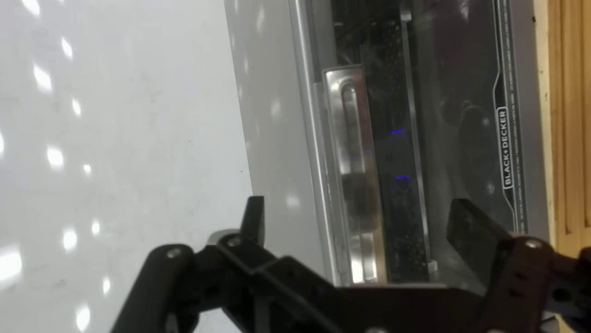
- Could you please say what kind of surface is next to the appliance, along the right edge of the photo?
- A wooden-looking surface
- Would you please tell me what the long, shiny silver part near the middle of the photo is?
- It looks like a metal handle.
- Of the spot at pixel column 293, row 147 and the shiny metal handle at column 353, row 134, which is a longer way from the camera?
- Of the spot at pixel column 293, row 147 and the shiny metal handle at column 353, row 134, the more distant from the viewpoint is the spot at pixel column 293, row 147.
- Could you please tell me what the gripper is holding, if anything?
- The gripper doesn't appear to be holding anything.
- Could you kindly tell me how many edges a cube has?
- Twelve edges
